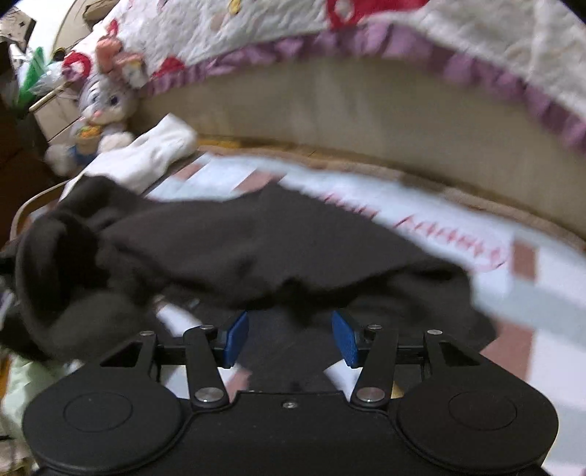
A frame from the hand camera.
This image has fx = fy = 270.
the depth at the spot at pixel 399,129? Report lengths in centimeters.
35.4 centimeters.
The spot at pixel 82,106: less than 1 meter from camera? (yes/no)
Yes.
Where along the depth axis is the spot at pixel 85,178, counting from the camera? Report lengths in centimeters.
37.2 centimeters.
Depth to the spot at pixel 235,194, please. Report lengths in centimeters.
43.3 centimeters.
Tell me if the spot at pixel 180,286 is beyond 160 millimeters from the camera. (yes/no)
Yes.
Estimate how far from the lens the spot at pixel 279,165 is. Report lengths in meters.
0.468 meters.
